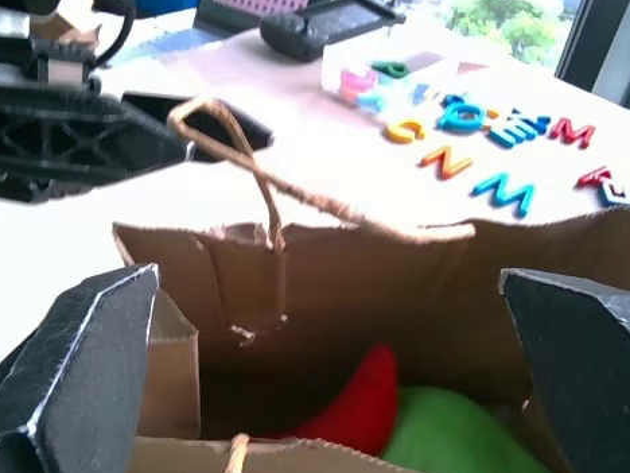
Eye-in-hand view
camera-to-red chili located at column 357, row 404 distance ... 9.1 in.
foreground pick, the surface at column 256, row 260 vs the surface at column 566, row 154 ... The surface at column 256, row 260.
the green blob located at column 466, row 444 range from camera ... 9.4 in.
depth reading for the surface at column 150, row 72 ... 23.5 in.
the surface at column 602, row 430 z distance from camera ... 3.0 in.
